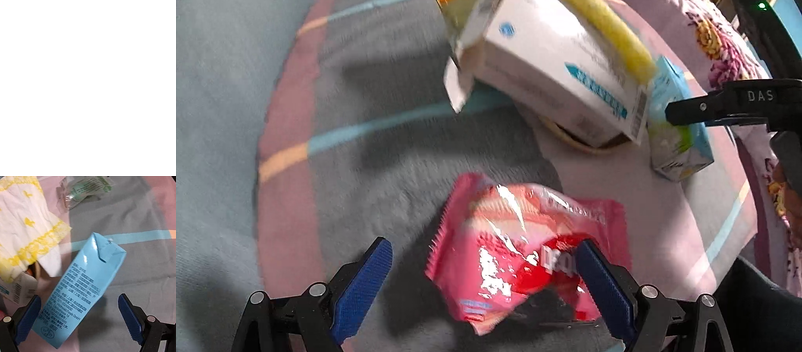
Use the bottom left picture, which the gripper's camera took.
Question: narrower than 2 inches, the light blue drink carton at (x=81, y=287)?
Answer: yes

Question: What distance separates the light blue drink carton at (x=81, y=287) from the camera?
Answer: It's about 4 inches away.

